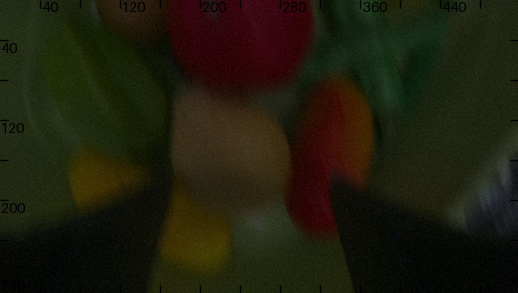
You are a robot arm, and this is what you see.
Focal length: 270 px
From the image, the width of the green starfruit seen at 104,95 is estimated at 0.058 m.
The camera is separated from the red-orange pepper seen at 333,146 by 0.164 m.
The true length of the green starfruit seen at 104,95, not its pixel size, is 0.089 m.
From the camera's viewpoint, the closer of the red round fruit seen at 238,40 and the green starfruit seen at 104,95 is the red round fruit.
